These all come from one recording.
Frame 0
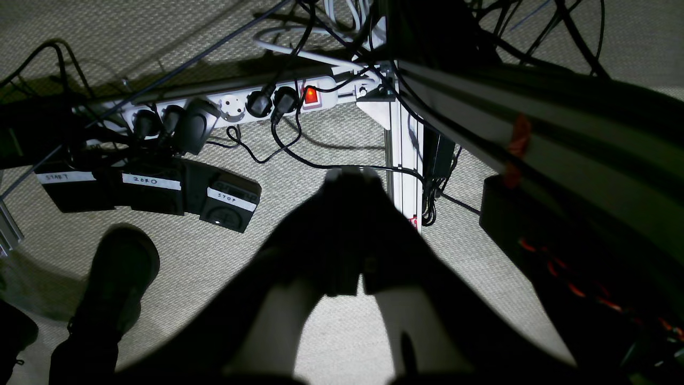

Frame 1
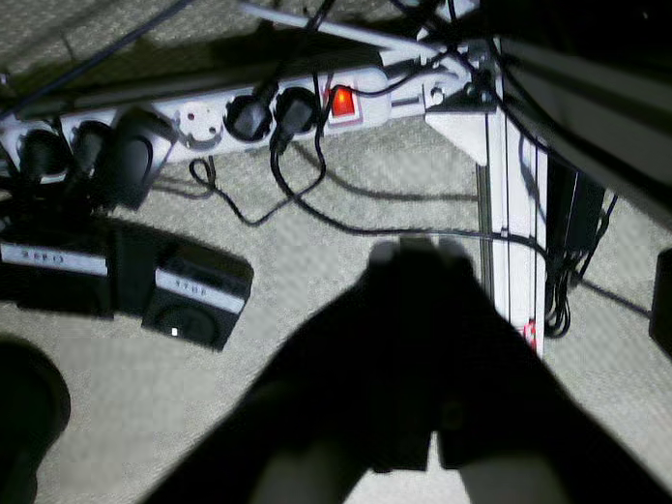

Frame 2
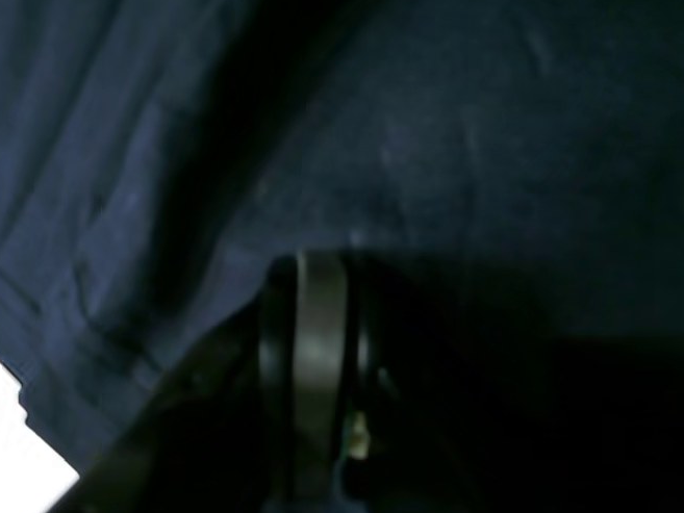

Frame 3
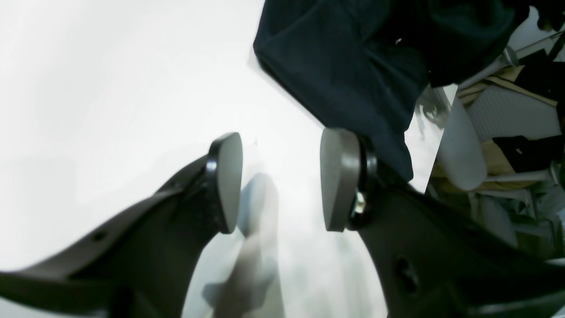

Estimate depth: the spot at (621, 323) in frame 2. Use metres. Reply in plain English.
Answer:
It's about 0.10 m away.
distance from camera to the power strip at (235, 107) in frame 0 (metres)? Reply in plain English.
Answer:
Roughly 0.45 m.
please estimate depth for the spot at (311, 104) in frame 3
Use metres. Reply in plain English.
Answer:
The camera is 0.22 m from the spot at (311, 104) in frame 3.
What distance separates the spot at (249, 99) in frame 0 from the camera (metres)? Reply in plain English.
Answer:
Roughly 0.44 m.
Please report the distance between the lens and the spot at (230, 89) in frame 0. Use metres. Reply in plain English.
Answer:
Estimated at 0.44 m.
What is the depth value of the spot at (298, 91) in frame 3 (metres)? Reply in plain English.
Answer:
The depth is 0.22 m.
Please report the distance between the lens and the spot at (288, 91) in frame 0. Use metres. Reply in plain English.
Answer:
About 0.44 m from the camera.
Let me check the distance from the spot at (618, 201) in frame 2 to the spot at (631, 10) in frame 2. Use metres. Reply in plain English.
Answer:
It's about 0.04 m.
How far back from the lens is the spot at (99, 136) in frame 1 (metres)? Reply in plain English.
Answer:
0.47 m, roughly.
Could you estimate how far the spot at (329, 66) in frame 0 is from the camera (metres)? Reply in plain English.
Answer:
About 0.43 m from the camera.
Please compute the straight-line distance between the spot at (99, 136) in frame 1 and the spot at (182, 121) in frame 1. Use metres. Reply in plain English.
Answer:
roughly 0.07 m
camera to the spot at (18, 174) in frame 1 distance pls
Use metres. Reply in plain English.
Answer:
The camera is 0.48 m from the spot at (18, 174) in frame 1.
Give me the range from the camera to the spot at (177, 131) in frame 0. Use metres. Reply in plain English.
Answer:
0.44 m or so.
